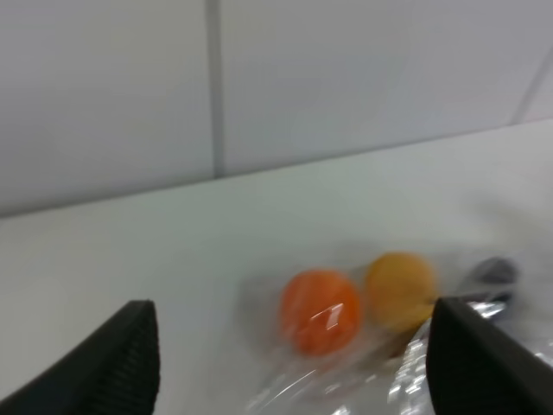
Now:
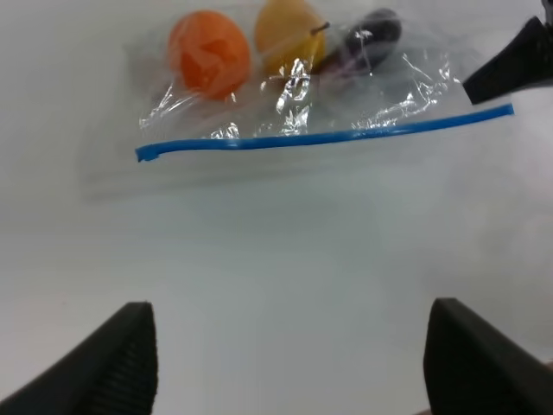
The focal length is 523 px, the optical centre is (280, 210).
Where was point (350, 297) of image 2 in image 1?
out of view
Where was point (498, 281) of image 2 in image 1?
out of view
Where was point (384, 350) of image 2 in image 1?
out of view
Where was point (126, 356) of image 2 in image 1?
on the gripper
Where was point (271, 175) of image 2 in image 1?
out of view
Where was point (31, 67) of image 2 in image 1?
hidden
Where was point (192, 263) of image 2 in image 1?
out of view
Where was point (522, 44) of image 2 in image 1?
out of view
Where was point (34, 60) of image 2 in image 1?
hidden
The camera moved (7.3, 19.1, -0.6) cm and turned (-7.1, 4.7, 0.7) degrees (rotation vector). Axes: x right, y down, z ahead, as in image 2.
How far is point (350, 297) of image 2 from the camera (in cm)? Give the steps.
Match in image 1: out of view, so can't triangulate
Estimated depth ≈ 41.4 cm
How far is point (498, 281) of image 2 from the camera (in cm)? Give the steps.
Match in image 1: out of view, so can't triangulate
Estimated depth ≈ 44.4 cm
